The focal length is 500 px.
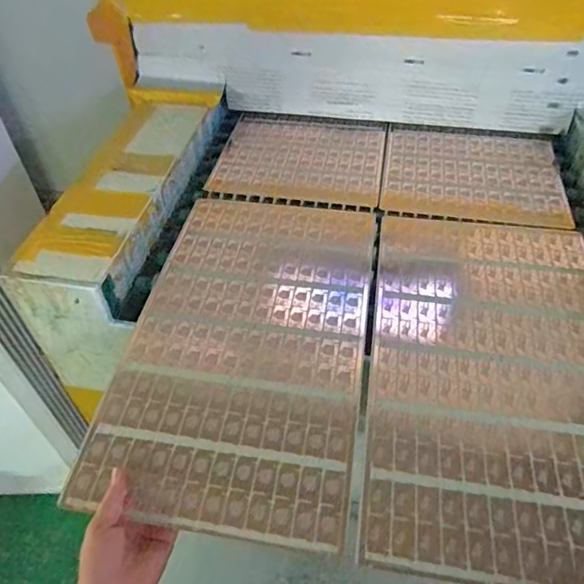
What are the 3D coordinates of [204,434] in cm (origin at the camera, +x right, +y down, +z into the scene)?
(-10.1, 16.3, 57.5)

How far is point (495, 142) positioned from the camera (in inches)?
39.30

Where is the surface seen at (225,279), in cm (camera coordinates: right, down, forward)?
(-9.8, -1.8, 73.0)

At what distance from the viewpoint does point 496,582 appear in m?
0.468

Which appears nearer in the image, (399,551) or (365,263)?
(399,551)

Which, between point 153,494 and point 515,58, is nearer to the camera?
point 153,494

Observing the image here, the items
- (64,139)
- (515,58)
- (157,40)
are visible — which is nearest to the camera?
(515,58)

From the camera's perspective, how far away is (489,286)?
0.724 metres

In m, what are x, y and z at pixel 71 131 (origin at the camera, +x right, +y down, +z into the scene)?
(-0.569, -0.413, 1.277)

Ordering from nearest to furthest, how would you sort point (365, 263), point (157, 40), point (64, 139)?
point (365, 263)
point (157, 40)
point (64, 139)

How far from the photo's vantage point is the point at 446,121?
1.006m

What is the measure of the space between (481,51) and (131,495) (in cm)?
91.9

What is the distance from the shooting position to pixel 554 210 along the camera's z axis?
84.8 centimetres

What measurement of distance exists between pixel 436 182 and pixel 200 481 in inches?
25.50

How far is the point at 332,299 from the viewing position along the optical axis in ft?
2.318

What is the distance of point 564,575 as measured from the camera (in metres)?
0.471

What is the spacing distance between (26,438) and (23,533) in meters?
0.360

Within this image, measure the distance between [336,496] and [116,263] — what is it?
42.3 centimetres

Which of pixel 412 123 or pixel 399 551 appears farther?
pixel 412 123

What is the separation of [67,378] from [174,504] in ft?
1.234

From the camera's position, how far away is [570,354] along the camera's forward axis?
0.638 m

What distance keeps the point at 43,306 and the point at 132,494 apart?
0.314 metres

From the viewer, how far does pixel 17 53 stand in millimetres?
1140
